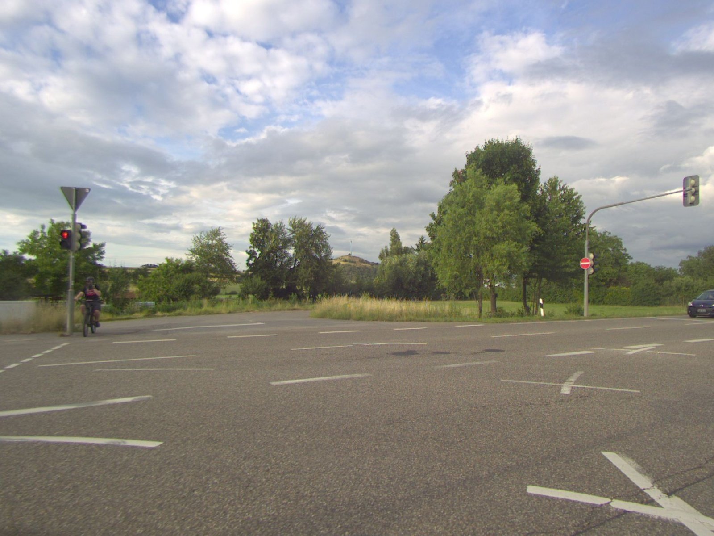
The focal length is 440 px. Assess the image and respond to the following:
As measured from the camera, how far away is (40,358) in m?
8.78

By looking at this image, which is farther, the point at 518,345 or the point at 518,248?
the point at 518,248

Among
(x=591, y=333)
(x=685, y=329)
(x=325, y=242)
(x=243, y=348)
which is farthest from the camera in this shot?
(x=325, y=242)

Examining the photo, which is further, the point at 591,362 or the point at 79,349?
the point at 79,349

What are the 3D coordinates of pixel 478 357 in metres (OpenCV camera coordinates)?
(2.43, 1.72, 8.71)

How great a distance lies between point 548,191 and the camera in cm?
3021

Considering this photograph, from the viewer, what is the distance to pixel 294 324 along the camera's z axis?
16.6 meters

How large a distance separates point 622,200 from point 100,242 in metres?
59.4

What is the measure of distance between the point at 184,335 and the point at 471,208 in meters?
19.0

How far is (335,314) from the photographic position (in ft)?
73.4

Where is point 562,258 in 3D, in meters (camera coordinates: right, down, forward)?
(13.29, -0.58, 28.10)

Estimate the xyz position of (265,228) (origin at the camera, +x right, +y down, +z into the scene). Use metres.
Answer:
(-15.59, -6.47, 75.18)

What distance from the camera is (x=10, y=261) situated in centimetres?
5367

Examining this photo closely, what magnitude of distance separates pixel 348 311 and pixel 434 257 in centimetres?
805

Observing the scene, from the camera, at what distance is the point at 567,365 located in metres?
7.84

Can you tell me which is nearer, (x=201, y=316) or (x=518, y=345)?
(x=518, y=345)

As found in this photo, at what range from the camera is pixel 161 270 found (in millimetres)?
41576

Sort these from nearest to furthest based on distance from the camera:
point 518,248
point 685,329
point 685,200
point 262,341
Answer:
point 262,341, point 685,329, point 685,200, point 518,248

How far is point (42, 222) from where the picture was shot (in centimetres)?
5369

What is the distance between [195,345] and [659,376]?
944cm

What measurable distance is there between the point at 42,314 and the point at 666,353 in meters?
17.5

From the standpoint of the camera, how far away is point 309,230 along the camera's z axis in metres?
79.2

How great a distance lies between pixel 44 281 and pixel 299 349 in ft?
187
